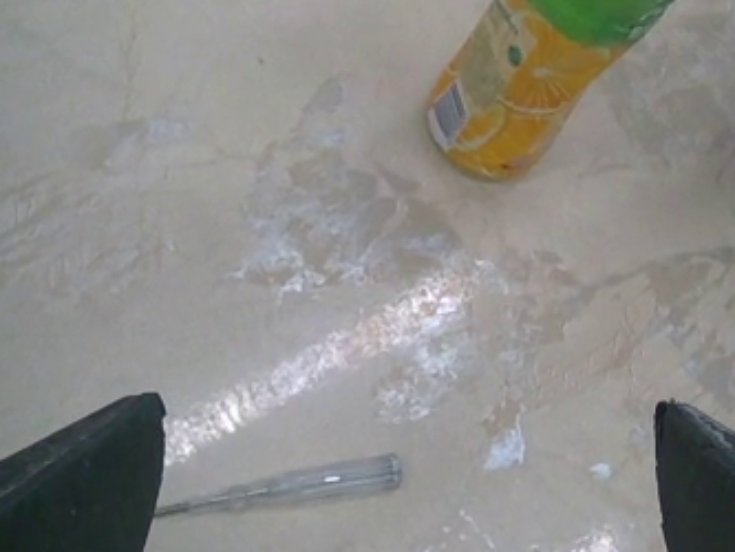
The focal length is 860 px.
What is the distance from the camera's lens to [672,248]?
0.441m

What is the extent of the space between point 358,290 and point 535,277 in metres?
0.089

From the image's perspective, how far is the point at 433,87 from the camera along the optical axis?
0.426 m

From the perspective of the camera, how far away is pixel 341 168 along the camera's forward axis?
413 millimetres

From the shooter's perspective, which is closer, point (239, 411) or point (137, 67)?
point (239, 411)

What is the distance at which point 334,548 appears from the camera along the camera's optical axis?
35.1 centimetres

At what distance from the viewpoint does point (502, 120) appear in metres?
0.382

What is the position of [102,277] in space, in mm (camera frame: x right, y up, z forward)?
(-109, 0, 370)

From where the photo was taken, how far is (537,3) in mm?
317

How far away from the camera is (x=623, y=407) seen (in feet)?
1.320

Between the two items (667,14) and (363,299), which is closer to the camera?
(363,299)

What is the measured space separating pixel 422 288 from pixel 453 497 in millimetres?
96

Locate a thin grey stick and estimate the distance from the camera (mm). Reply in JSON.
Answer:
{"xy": [283, 486], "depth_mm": 355}

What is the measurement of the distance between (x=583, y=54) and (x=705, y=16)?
0.753ft

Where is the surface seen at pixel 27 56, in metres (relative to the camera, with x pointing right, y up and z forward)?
(-0.150, 0.098, 0.398)

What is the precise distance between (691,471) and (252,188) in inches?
11.90

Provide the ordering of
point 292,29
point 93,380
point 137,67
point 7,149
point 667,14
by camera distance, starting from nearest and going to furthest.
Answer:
point 93,380 < point 7,149 < point 137,67 < point 292,29 < point 667,14

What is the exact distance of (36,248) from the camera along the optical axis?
368 millimetres
